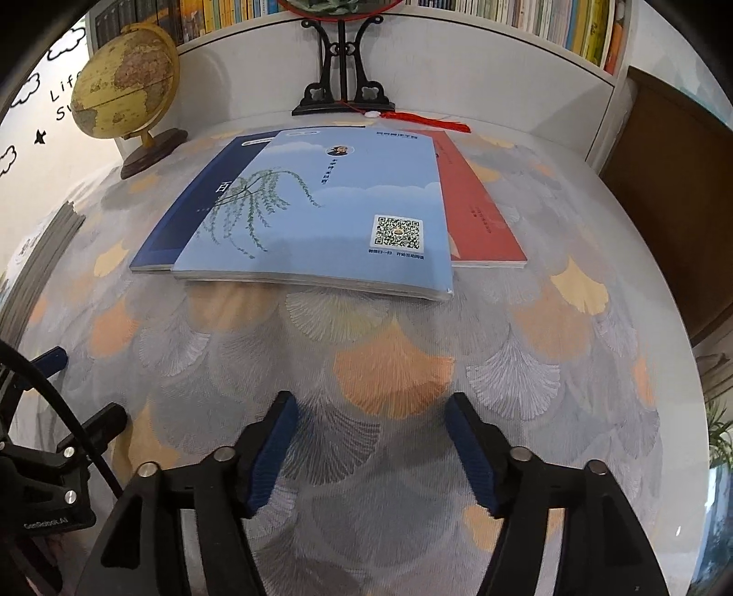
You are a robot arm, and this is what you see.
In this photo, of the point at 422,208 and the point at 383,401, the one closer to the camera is the point at 383,401.
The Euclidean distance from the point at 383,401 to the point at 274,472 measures 58mm.
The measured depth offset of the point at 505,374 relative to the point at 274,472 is 46mm.
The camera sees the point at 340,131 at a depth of 237mm.
